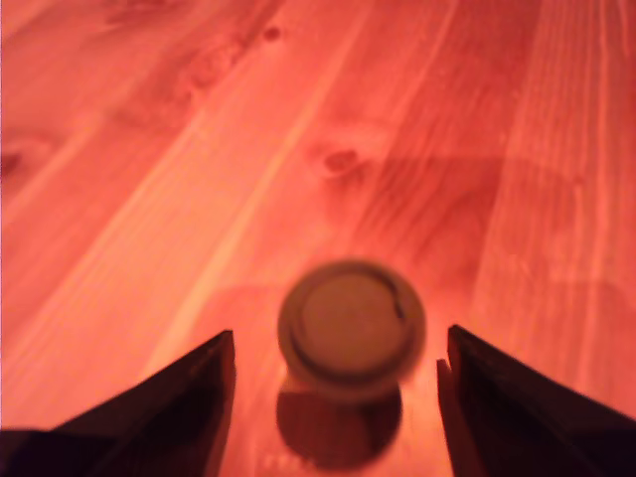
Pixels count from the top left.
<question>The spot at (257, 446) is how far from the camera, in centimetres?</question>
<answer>Measured from the camera, the spot at (257, 446) is 13.0 cm away.</answer>
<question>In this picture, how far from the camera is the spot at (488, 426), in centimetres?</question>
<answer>The estimated depth of the spot at (488, 426) from the camera is 10.0 cm.</answer>
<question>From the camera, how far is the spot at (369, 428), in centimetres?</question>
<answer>Looking through the camera, the spot at (369, 428) is about 13.1 cm away.</answer>
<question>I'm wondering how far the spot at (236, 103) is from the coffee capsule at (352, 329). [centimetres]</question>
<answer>A string stretched from the coffee capsule at (352, 329) to the spot at (236, 103) would measure 14.8 cm.</answer>
